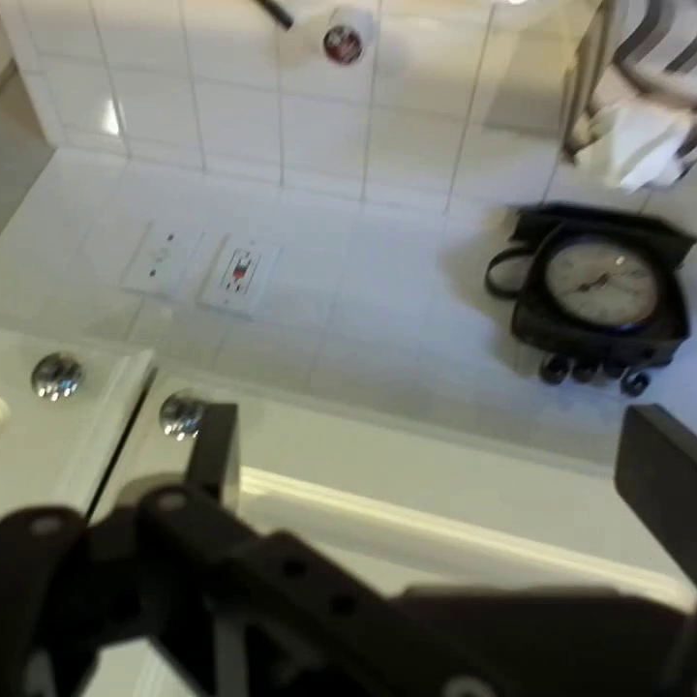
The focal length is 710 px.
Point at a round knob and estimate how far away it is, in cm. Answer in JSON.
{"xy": [60, 371], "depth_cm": 41.1}
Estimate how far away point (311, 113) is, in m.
0.865
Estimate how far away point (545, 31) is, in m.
0.707
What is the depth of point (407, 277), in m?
0.885
